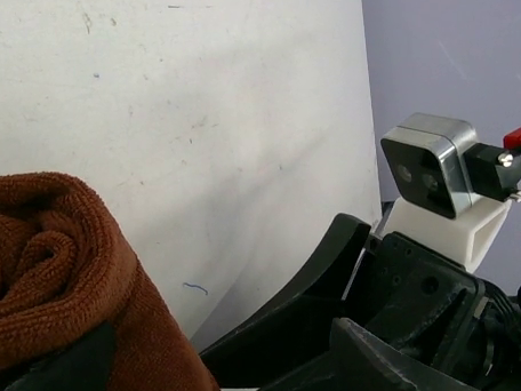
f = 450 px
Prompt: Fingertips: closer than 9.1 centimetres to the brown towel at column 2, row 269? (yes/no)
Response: Yes.

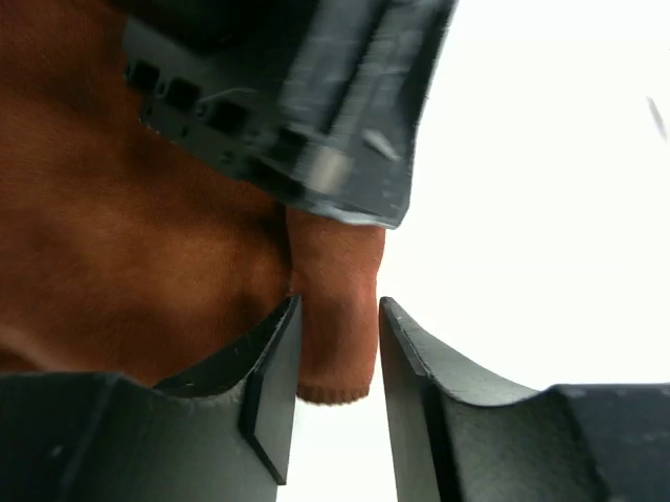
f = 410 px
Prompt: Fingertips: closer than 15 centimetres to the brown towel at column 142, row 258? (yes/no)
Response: Yes.

